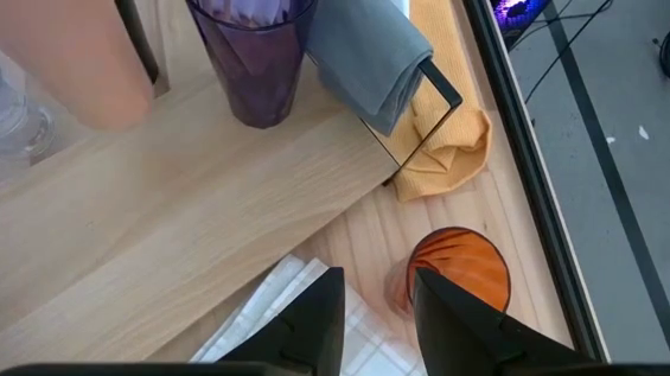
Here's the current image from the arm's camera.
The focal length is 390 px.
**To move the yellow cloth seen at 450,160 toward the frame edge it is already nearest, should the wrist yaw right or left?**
left

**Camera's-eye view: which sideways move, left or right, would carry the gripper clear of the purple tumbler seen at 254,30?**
right

